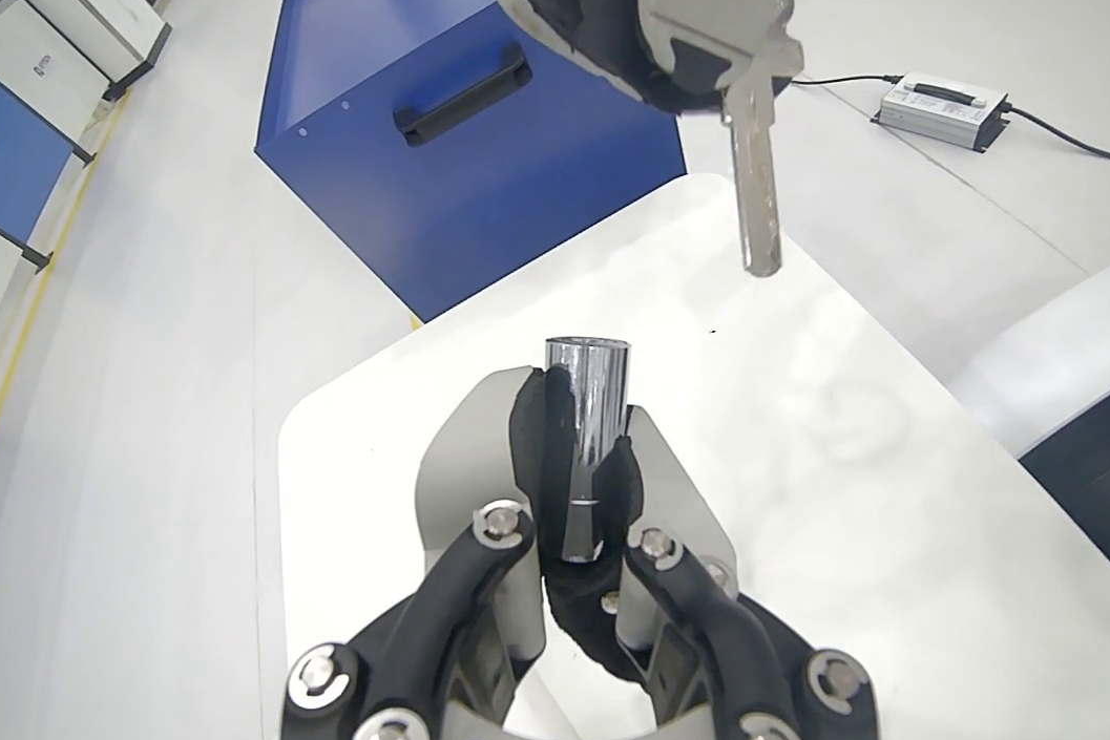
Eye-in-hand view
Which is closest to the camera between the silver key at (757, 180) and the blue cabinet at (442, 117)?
The silver key

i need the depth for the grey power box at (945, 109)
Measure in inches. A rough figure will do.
~45 in

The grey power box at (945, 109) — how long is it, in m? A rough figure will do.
~0.29 m

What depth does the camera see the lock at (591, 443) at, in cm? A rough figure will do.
~11 cm

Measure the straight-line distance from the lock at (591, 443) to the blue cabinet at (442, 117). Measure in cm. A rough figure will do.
~49 cm

